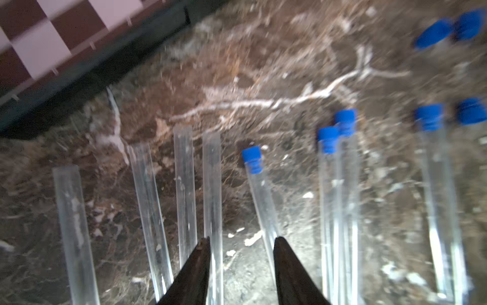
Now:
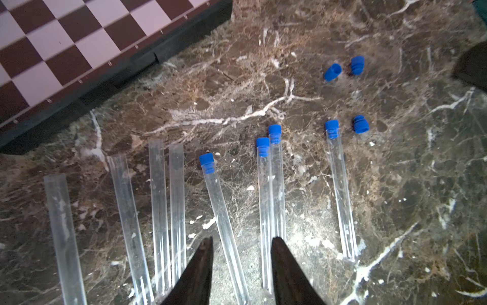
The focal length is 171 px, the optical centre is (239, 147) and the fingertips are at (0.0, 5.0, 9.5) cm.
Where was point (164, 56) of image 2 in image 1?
[197, 14]
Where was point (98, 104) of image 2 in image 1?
[115, 78]
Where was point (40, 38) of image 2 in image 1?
out of view
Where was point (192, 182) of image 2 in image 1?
[231, 183]
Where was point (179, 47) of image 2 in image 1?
[216, 3]
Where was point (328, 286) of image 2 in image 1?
out of view
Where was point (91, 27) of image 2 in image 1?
out of view
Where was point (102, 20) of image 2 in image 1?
out of view
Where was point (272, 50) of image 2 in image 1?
[340, 6]
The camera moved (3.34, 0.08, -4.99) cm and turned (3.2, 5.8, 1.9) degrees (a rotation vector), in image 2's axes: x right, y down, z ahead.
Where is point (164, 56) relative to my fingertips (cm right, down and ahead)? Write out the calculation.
In image 1: (197, 14)
Lens distortion: small
Without the rotation = (197, 14) rotated by (-3.2, -5.8, -1.9) degrees = (176, 27)
Parallax in y = 27 - 56 = -29 px
Pixels from centre = 27 - 147 = -120 px
Depth = (focal length * move down - pixels from centre * move ahead) / parallax = (171 * 0.08 - (-120) * (-4.99)) / (-29) = (13.68 - 598.8) / (-29) = -585.12 / (-29) = 20.2 cm
Right of the camera ~ -8.8 cm
Down from the camera ~ -10.1 cm
Offset = (right, down, depth) - fingertips = (-8.8, -10.1, 20.2) - (0.0, 5.0, 9.5) = (-8.8, -15.1, 10.7) cm
Between the fingers? no
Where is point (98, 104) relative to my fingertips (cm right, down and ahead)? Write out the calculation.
In image 1: (115, 78)
Lens distortion: small, but non-square pixels can throw off triangulation
Depth ~ 19.2 cm
Right of the camera ~ -15.9 cm
Down from the camera ~ -4.6 cm
Offset = (right, down, depth) - fingertips = (-15.9, -4.6, 19.2) - (0.0, 5.0, 9.5) = (-15.9, -9.6, 9.7) cm
Between the fingers? no
